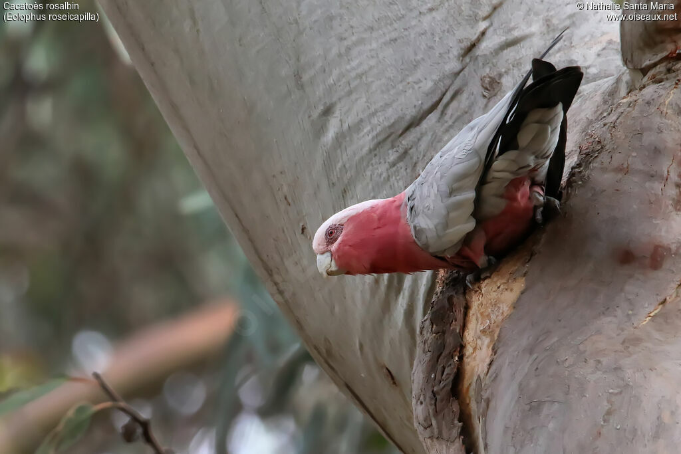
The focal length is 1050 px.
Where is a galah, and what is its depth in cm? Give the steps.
Location: (465, 191)
Opposite edges: (324, 274), (582, 74)
Size in pixels = sqrt((582 - 324)^2 + (274 - 74)^2) = 326 px
Real size: about 31.0 cm
Distance = focal length * real size / size in pixels = 1050 * 31.0 / 326 = 99.8 cm
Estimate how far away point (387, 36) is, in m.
1.212
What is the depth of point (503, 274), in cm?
99.1
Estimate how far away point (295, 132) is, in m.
1.214
